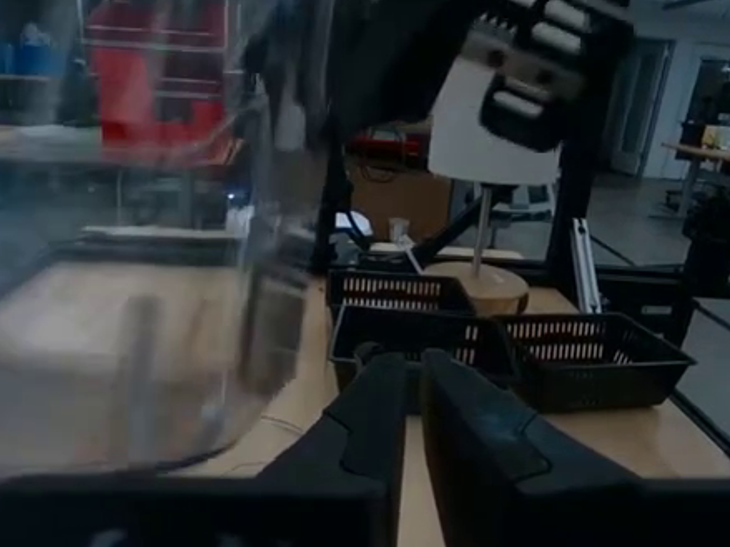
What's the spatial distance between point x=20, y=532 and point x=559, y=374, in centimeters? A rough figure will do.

Around 47 centimeters, point to point.

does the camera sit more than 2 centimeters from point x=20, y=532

Yes.

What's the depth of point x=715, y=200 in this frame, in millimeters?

792 millimeters, roughly.

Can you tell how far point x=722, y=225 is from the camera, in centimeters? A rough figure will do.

Roughly 79 centimeters.

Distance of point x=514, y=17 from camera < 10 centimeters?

No.

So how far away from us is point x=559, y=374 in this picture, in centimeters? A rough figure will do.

The camera is 46 centimeters from point x=559, y=374.

